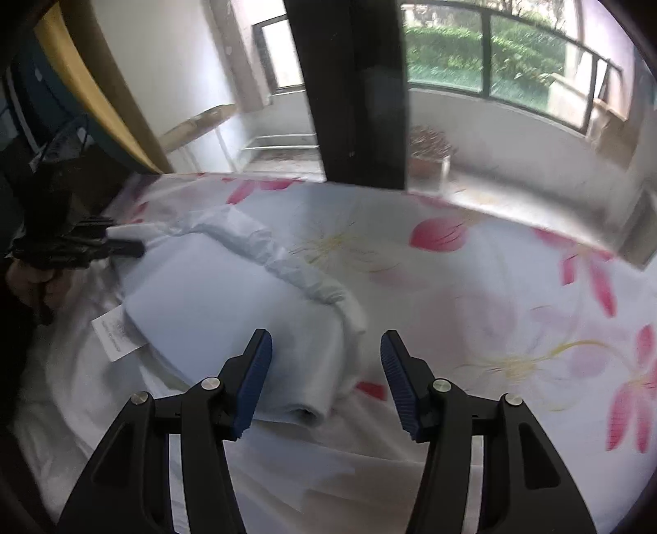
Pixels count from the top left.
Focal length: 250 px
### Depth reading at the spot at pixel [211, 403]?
about 0.064m

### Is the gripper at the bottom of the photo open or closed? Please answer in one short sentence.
The gripper is open.

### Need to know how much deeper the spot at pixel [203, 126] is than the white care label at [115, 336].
about 0.628m

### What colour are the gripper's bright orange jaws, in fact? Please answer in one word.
Black

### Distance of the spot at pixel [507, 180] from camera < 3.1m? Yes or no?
yes

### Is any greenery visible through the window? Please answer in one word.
Yes

